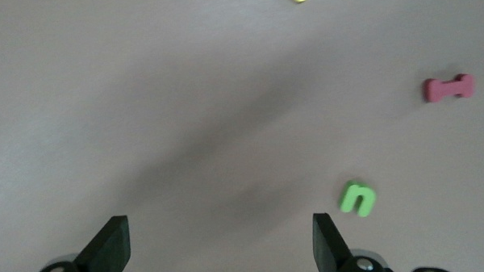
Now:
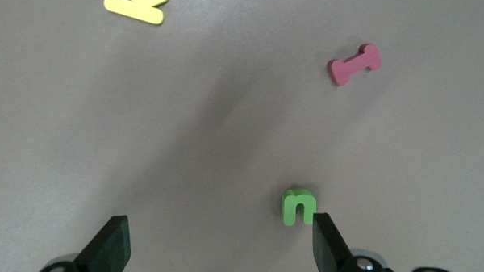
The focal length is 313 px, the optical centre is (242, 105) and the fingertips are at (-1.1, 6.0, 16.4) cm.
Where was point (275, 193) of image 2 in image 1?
[339, 182]
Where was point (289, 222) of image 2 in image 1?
[346, 209]
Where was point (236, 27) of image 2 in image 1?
[357, 24]
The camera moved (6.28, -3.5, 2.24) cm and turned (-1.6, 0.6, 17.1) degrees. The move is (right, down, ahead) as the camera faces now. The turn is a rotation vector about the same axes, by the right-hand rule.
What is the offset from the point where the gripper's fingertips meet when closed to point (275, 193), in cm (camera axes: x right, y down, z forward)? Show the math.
Match in image 1: (339, 182)
Lens distortion: small
With the camera's turn undone = (339, 182) rotated by (1.6, -0.6, -17.1) degrees = (352, 142)
Disparity in x = 352 - 275 = 77 px
Pixels from centre = 352 - 242 = 110 px
Depth = (focal length * move right - pixels from centre * move ahead) / disparity = (313 * 6.28 - 110 * 2.24) / 77 = (1965.64 - 246.4) / 77 = 1719.24 / 77 = 22.3 cm
Right of the camera = (x - centre x) * depth / focal length = (275 - 242) * 22.3 / 313 = 2.4 cm
Down from the camera = (y - centre y) * depth / focal length = (193 - 105) * 22.3 / 313 = 6.3 cm
From the fingertips = (right, down, depth) - fingertips = (2.4, 6.3, 22.3) - (-1.1, 6.0, 16.4) = (3.5, 0.3, 5.9) cm
If I closed now, would that point be between the fingertips? no
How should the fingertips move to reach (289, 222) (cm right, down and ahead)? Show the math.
Match in image 1: (346, 209)
Lens distortion: small
With the camera's turn undone = (346, 209) rotated by (1.6, -0.6, -17.1) degrees = (366, 165)
Disparity in x = 366 - 289 = 77 px
Pixels from centre = 366 - 242 = 124 px
Depth = (focal length * move right - pixels from centre * move ahead) / disparity = (313 * 6.28 - 124 * 2.24) / 77 = (1965.64 - 277.76) / 77 = 1687.88 / 77 = 21.9 cm
Right of the camera = (x - centre x) * depth / focal length = (289 - 242) * 21.9 / 313 = 3.3 cm
Down from the camera = (y - centre y) * depth / focal length = (222 - 105) * 21.9 / 313 = 8.2 cm
From the fingertips = (right, down, depth) - fingertips = (3.3, 8.2, 21.9) - (-1.1, 6.0, 16.4) = (4.4, 2.2, 5.5) cm
If I closed now, would that point be between the fingertips? no
